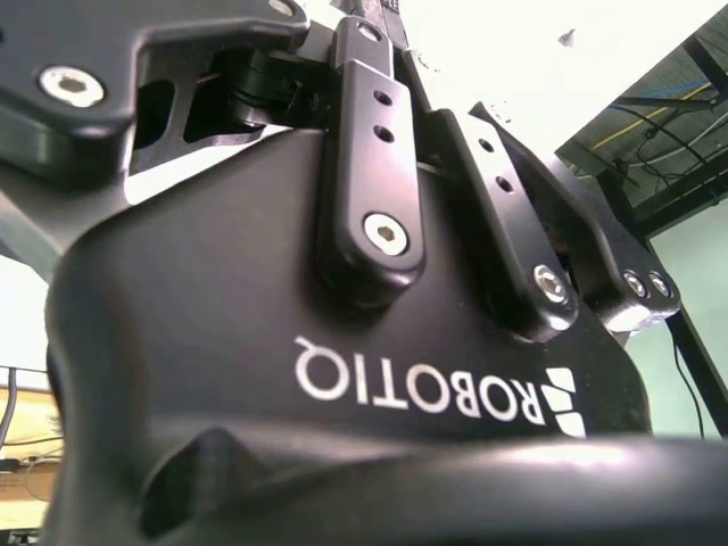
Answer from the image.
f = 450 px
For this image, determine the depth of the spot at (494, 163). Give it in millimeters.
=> The spot at (494, 163) sits about 108 millimeters away.
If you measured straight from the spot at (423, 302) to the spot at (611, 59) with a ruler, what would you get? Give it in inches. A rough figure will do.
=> That's roughly 7 inches.
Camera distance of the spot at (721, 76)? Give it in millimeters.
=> 968 millimeters, roughly.
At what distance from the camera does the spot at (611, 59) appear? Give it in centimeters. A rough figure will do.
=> Around 19 centimeters.
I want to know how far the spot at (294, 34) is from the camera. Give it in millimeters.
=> 111 millimeters from the camera.
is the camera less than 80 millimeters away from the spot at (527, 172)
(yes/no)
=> no
